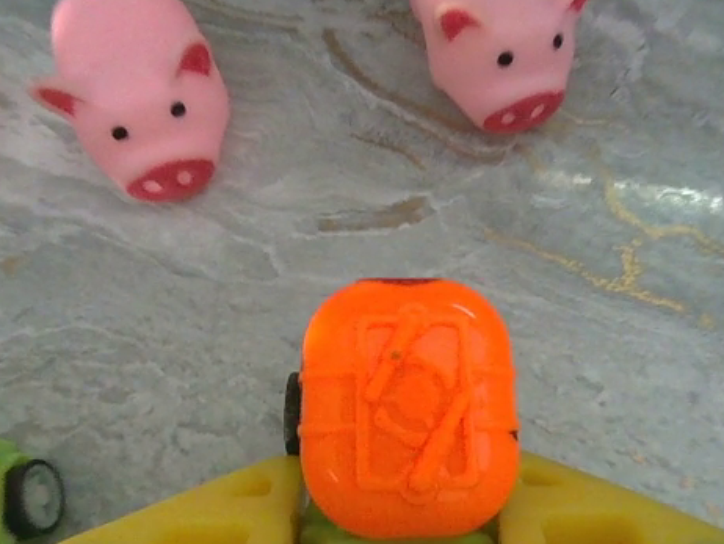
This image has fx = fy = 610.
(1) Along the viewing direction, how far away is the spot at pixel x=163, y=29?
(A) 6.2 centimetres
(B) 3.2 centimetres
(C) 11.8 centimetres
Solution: C
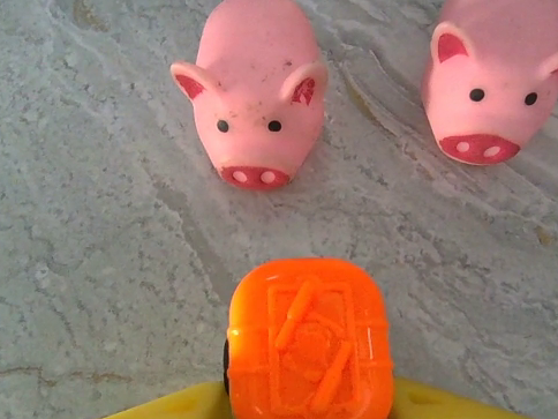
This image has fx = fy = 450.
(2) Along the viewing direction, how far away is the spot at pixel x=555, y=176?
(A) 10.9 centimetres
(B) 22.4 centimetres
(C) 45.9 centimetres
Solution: A
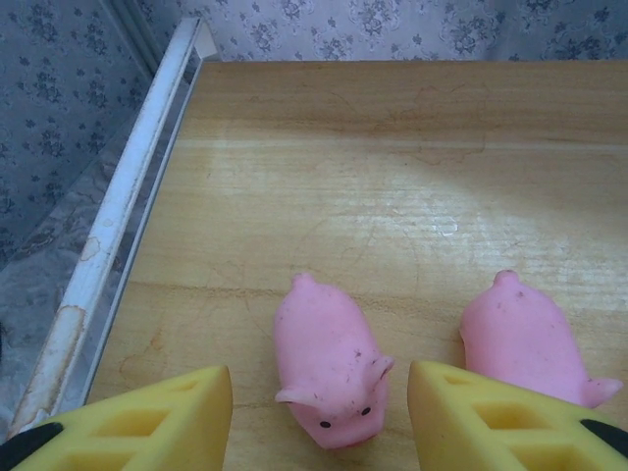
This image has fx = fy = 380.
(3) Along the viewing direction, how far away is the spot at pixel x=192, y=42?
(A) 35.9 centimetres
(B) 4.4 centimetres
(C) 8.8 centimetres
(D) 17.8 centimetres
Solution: D
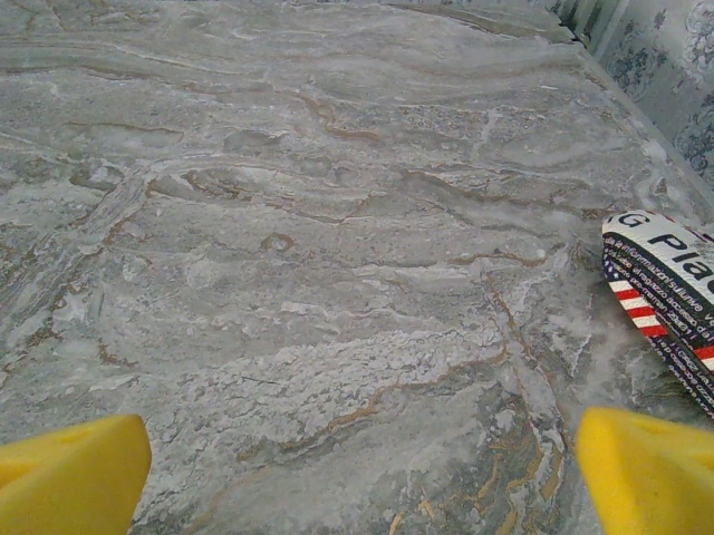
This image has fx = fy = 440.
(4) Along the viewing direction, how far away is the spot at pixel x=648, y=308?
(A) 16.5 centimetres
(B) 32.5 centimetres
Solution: A
